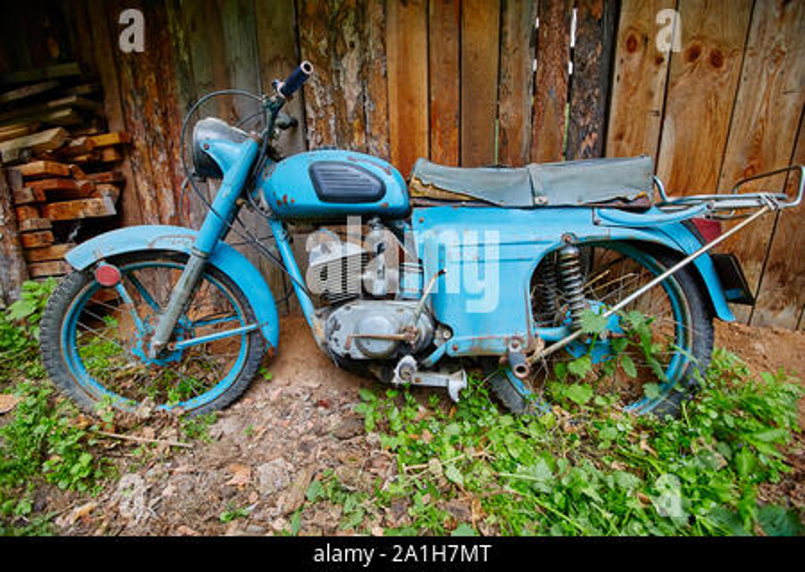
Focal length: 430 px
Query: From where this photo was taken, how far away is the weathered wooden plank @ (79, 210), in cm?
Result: About 156.3 cm.
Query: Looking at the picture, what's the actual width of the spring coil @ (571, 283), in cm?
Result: My estimate is 6.0 cm.
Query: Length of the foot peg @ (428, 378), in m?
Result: My estimate is 0.200 m.
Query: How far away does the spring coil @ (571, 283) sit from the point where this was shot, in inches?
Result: It's about 46.4 in away.
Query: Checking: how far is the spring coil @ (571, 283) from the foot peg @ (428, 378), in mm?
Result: Roughly 475 mm.
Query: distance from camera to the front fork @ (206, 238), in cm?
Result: I'd say 119.5 cm.
